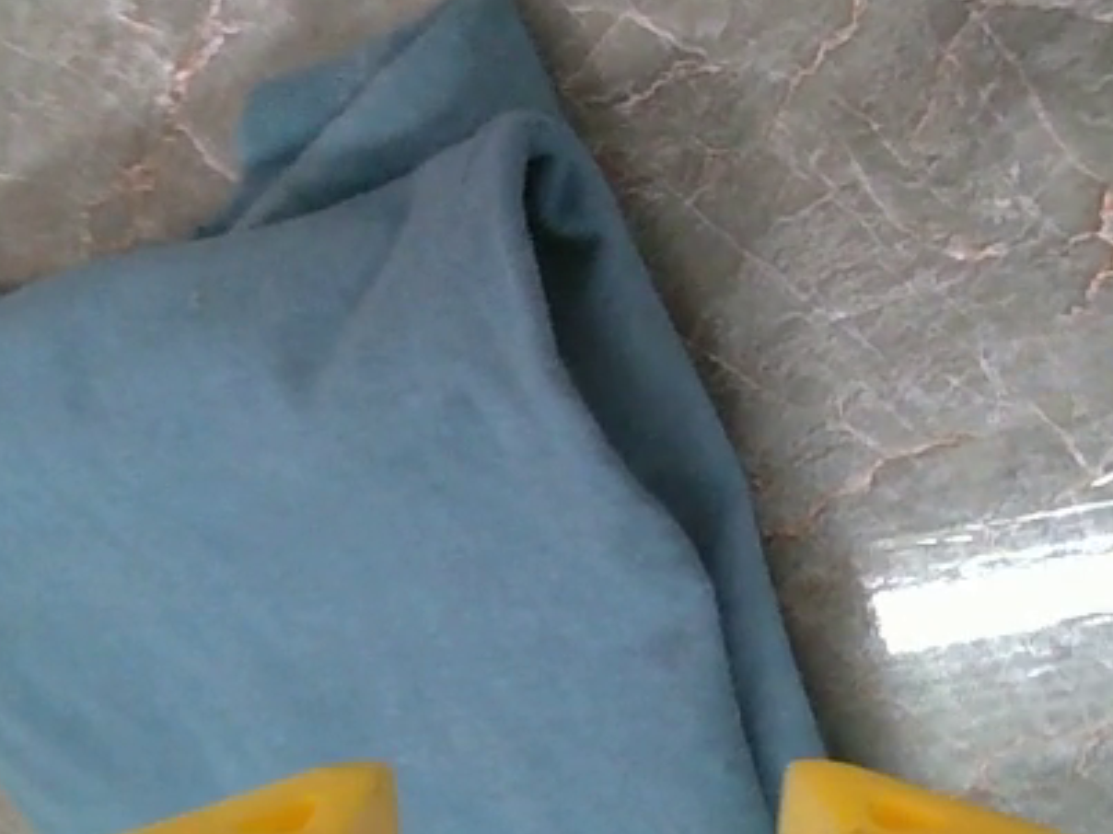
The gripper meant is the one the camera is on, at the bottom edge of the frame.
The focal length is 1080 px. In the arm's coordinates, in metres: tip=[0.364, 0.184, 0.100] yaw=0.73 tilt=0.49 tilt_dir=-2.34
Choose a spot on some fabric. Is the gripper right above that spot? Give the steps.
Fabric: at (277, 537)
Where the gripper would land: (845, 421)
Offset right in the image ≈ -0.078 m
Offset up in the image ≈ -0.024 m
Image right, in the arm's axes = (cos(yaw), sin(yaw)) = (cos(0.73), sin(0.73)) = (0.745, 0.667)
Image up, in the arm's axes = (-sin(yaw), cos(yaw)) = (-0.667, 0.745)
Move = offset right × image right + offset up × image up = -0.078 × (0.745, 0.667) + (-0.024) × (-0.667, 0.745) = (-0.042, -0.070) m
Goal = tip + move = (0.364, 0.184) + (-0.042, -0.070) = (0.322, 0.114) m
Distance to move = √((-0.042)² + (-0.070)²) = 0.082 m
Lined up (within 0.02 m)? 0.082 ≥ 0.02, so no
